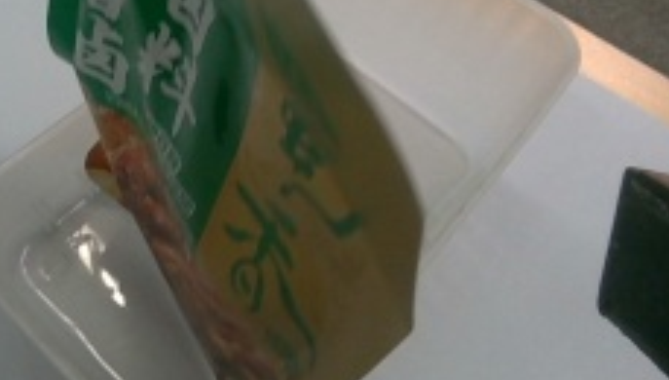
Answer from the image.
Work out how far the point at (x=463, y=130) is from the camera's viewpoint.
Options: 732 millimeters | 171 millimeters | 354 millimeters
354 millimeters
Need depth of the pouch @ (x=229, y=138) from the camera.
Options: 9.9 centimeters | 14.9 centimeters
14.9 centimeters
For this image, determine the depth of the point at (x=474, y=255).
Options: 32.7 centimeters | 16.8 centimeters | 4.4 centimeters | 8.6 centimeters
32.7 centimeters
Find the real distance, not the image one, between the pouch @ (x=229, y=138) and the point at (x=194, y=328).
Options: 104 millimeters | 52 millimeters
104 millimeters
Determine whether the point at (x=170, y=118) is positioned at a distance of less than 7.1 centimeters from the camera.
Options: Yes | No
No
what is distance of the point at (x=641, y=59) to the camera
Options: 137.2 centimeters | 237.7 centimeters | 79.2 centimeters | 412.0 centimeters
137.2 centimeters
